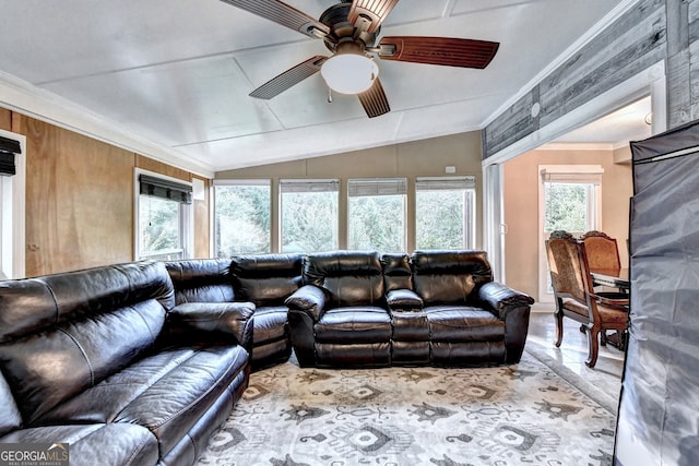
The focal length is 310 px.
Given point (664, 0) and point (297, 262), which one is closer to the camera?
point (664, 0)

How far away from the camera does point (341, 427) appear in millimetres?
1910

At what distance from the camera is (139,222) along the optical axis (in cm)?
321

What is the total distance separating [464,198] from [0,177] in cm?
480

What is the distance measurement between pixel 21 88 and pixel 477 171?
15.7ft

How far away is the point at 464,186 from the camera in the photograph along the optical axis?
460 centimetres

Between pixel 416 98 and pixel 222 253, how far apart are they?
3.55 meters

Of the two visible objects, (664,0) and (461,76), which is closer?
(664,0)

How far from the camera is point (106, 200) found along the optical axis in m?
2.82

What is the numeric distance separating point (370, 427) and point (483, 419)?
0.73 m

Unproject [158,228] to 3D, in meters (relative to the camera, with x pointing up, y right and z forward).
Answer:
(0.05, -2.26, 3.69)

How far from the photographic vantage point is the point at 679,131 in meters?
1.26

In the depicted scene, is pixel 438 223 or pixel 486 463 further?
pixel 438 223

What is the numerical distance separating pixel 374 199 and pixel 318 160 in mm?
1022

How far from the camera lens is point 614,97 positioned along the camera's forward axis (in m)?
2.07

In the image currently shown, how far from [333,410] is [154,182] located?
2.98 metres

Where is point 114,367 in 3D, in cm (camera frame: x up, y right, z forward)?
(-75, -131, 173)

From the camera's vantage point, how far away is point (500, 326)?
2709 millimetres

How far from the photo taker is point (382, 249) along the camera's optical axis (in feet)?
15.4

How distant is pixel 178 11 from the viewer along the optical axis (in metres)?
1.65

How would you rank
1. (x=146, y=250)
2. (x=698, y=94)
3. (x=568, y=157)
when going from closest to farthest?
(x=698, y=94), (x=146, y=250), (x=568, y=157)

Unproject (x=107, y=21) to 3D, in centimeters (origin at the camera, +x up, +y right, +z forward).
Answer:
(112, -128, 164)

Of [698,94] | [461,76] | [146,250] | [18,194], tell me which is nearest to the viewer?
[698,94]
